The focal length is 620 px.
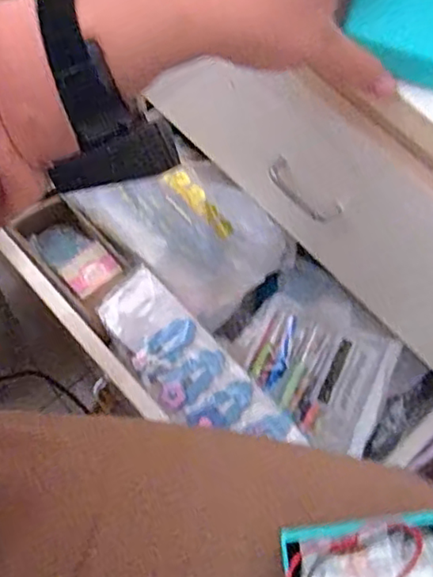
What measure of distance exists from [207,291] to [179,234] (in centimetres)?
6.1

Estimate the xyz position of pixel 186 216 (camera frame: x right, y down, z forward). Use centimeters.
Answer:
(-2.9, -6.9, 58.7)

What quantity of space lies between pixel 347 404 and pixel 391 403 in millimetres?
68

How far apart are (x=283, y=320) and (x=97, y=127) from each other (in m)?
0.317

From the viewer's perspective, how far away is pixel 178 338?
1.893 feet

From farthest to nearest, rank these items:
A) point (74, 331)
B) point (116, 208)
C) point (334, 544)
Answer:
point (116, 208), point (74, 331), point (334, 544)

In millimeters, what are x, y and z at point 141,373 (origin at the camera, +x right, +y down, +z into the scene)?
(-71, 79, 577)

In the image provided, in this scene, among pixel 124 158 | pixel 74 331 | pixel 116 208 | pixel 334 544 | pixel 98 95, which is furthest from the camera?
pixel 116 208

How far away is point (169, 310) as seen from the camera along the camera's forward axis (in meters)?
0.587

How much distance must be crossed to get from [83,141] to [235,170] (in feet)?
1.049

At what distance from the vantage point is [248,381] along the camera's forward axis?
1.846 feet

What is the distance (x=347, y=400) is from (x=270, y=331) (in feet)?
0.313

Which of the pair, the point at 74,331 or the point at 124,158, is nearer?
the point at 124,158

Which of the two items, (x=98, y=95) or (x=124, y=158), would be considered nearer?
(x=98, y=95)

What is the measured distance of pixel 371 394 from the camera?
0.565m

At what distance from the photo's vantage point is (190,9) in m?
0.310

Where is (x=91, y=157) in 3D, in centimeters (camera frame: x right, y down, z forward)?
(-7.0, -7.4, 34.2)

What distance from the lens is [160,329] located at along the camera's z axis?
0.580 meters

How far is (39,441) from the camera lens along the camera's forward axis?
15.05 inches

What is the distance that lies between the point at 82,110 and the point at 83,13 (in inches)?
1.85

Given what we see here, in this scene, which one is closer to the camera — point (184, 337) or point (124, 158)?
point (124, 158)

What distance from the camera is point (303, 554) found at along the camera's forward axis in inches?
10.72

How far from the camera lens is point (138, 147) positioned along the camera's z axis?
0.346 meters
